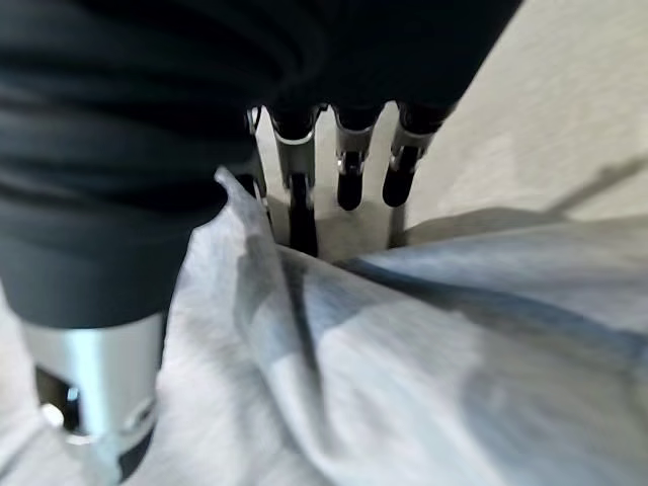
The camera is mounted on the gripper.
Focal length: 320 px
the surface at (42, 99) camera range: 41 mm
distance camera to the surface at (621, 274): 124 mm
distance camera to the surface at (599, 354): 116 mm
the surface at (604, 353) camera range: 116 mm
